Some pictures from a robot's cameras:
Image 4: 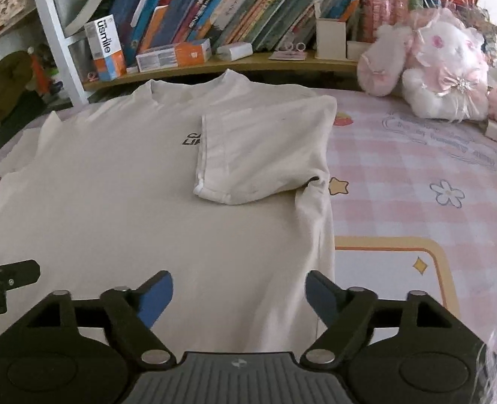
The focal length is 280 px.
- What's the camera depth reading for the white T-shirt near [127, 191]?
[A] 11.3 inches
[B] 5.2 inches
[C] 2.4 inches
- A
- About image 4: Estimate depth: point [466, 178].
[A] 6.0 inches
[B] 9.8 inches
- B
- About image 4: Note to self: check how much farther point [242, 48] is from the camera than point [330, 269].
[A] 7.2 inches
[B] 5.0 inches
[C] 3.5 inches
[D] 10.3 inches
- D
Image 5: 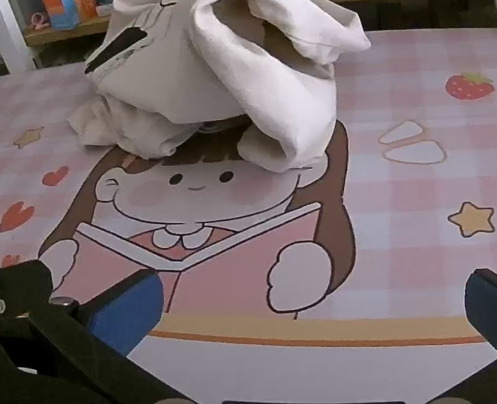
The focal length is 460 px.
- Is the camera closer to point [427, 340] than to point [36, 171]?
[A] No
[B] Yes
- B
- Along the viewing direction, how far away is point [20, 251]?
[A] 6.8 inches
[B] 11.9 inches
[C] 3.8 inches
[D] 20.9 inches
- B
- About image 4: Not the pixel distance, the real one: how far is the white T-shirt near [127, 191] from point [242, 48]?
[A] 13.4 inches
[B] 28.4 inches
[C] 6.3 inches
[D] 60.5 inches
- A
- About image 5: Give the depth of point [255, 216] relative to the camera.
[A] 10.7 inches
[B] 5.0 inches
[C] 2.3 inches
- A
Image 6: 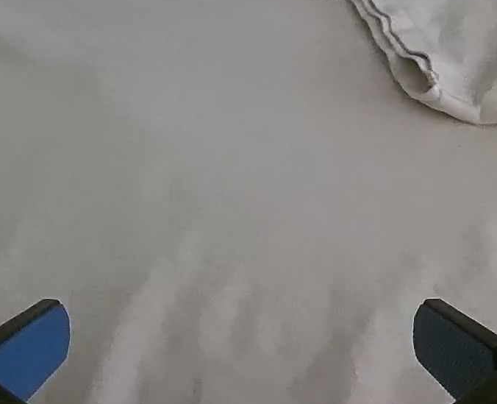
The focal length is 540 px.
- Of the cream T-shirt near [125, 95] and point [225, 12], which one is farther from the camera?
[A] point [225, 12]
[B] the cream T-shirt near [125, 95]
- A
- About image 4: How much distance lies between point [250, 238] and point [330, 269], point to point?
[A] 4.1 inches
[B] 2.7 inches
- B
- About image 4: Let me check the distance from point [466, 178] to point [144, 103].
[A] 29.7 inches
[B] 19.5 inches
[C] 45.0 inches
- B
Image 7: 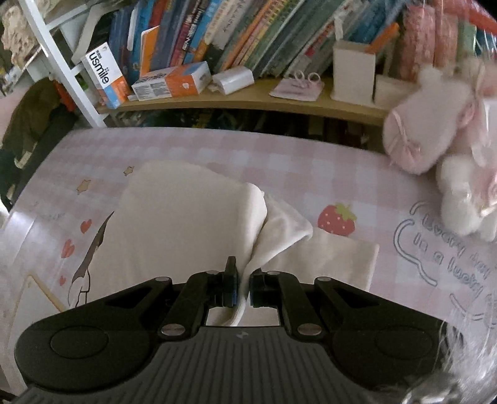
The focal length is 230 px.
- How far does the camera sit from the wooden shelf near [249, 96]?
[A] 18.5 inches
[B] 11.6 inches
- B
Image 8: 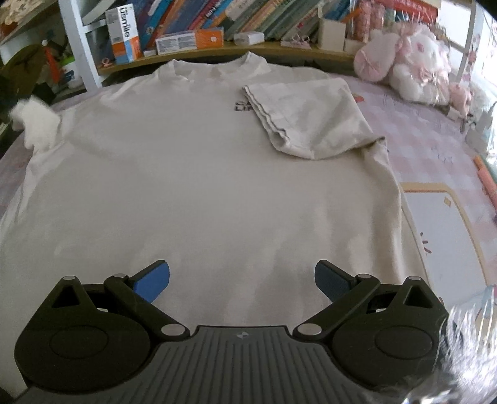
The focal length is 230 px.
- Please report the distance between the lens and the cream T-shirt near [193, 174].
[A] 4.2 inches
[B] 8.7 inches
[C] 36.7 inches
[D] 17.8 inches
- B
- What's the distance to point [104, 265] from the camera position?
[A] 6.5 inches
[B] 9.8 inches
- A
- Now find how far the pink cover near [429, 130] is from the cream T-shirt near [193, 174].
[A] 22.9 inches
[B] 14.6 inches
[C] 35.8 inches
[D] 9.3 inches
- B
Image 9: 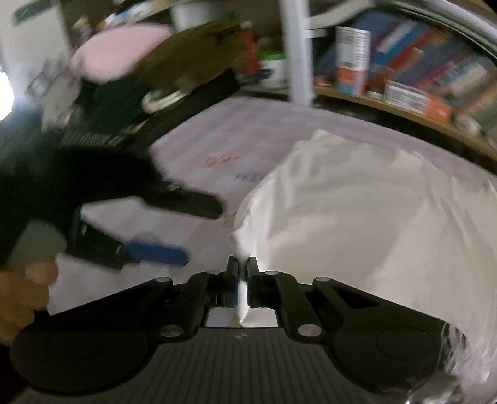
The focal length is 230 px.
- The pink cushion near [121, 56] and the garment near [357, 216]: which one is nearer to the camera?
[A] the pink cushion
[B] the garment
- B
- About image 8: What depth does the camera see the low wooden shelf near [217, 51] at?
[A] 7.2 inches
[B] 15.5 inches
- B
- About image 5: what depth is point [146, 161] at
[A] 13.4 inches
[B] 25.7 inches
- A
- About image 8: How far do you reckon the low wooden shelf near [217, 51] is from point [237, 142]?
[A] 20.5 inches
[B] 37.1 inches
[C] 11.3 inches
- C
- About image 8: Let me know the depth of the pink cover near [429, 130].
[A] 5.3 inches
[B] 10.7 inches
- B
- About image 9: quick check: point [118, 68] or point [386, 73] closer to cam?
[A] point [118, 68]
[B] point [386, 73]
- B
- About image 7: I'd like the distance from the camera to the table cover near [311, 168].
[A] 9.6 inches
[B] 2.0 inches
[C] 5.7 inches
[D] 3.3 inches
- A
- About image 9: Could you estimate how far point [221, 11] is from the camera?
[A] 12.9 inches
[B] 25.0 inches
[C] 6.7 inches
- B
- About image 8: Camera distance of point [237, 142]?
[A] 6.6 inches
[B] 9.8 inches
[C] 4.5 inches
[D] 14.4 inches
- B
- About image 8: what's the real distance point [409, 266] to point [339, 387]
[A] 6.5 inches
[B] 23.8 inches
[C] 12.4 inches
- A
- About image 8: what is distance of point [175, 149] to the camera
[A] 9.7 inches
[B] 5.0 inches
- A
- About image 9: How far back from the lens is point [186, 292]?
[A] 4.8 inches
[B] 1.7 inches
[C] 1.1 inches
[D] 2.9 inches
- D
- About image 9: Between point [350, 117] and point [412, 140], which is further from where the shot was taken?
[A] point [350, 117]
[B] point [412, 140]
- A
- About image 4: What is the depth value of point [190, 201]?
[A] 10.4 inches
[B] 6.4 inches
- A
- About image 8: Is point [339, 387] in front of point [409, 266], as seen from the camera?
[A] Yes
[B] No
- A
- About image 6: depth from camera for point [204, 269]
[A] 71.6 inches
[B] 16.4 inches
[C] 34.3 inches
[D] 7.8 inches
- D
